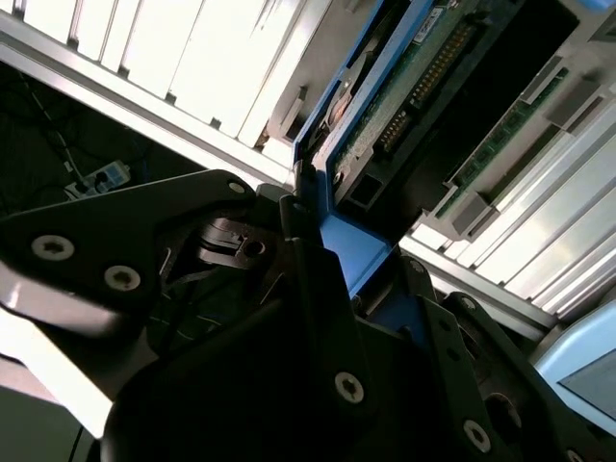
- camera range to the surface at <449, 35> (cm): 11
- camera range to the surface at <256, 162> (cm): 33
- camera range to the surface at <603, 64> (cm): 27
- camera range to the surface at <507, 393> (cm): 10
